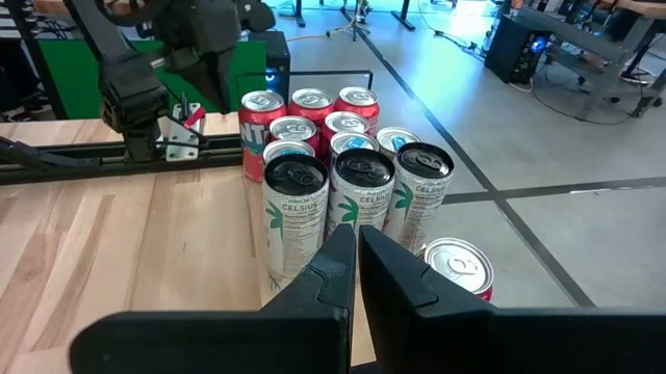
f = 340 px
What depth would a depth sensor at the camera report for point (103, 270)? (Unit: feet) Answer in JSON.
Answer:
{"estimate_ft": 1.4}
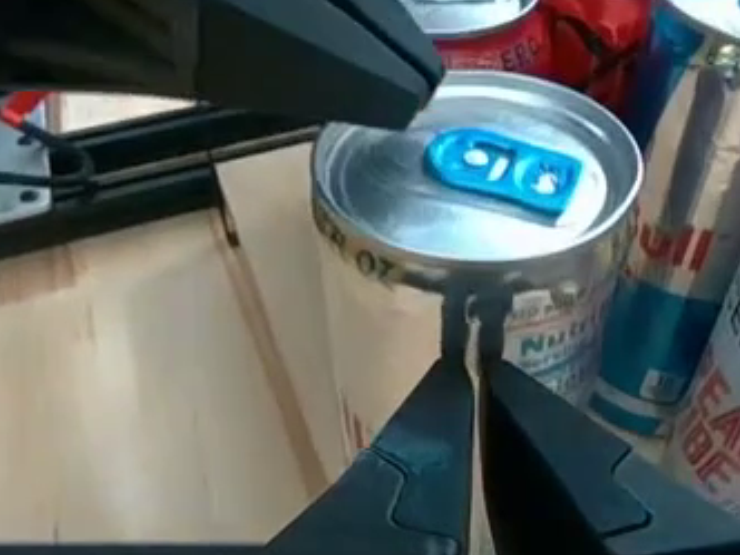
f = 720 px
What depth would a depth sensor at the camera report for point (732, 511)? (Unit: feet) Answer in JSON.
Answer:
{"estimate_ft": 0.5}
